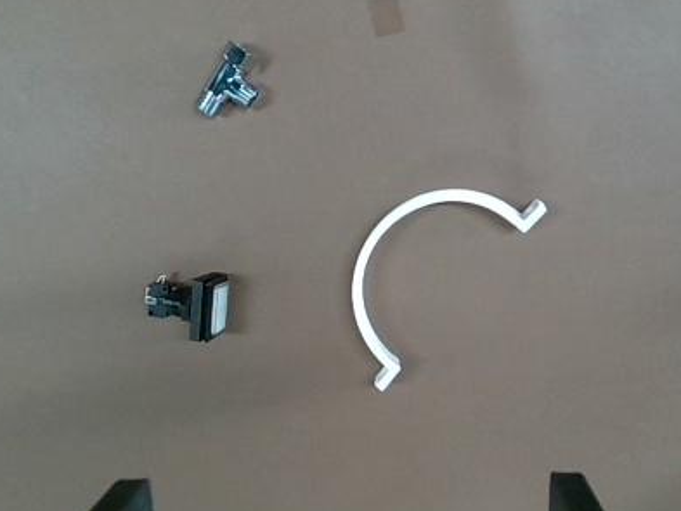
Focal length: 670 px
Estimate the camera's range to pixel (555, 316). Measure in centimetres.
54.6

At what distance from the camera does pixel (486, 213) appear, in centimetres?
53.7

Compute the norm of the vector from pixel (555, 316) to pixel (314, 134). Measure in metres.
0.247

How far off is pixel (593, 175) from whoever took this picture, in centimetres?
52.4

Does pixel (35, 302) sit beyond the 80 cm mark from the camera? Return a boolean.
false

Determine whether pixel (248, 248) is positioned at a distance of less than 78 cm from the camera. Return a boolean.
true

